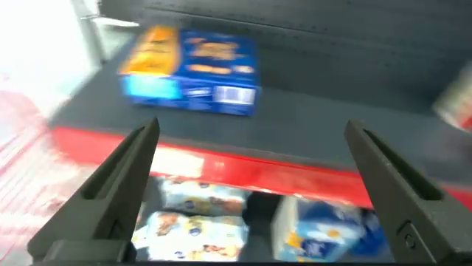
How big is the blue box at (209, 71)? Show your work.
Physical span ≈ 16.2 cm
Opposite edges: (126, 61), (258, 77)
Apparent span = sqrt((258 - 126)^2 + (77 - 61)^2) = 133 px
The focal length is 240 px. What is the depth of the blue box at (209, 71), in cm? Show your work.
Distance = focal length * physical span / apparent span = 240 * 16.2 / 133 = 29.2 cm
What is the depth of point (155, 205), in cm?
65.7
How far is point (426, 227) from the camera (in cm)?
7.2
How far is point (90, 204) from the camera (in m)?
0.07
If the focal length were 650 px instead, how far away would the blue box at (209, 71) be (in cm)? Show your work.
Distance = focal length * physical span / apparent span = 650 * 16.2 / 133 = 79.2 cm
